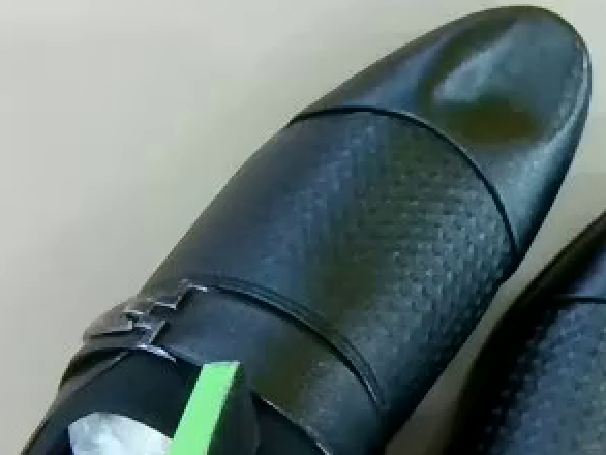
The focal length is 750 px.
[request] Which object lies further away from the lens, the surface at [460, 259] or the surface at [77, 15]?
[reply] The surface at [77, 15]
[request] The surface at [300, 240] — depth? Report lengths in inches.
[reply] Approx. 7.7 in
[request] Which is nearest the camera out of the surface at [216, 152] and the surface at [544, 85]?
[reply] The surface at [544, 85]
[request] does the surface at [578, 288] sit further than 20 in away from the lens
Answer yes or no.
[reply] No
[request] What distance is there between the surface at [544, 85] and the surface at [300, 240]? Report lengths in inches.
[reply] Approx. 3.8 in
